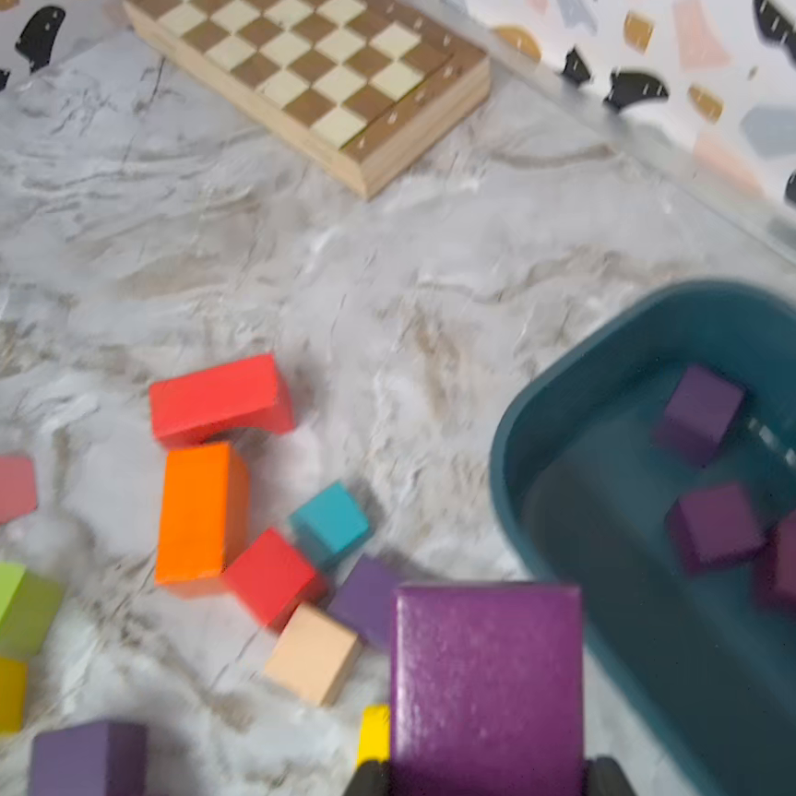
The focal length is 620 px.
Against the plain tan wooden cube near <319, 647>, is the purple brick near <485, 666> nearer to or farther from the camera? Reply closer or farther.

closer

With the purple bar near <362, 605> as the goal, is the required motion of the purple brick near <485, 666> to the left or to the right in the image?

left

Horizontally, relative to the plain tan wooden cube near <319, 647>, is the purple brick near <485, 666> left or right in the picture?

right

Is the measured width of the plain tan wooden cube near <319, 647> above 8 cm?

no

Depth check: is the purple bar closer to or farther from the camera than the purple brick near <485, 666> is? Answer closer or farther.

farther

